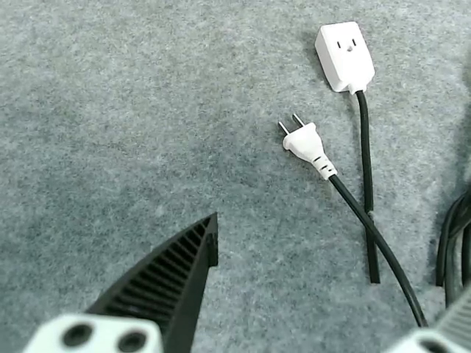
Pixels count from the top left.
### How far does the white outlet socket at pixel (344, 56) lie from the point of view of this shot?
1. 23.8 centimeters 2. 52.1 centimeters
1

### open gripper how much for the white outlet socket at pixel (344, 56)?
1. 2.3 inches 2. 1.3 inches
2

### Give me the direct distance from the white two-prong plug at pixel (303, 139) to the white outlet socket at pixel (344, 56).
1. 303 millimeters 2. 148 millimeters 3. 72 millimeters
3

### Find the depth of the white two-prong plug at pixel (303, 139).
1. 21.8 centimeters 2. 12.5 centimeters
1

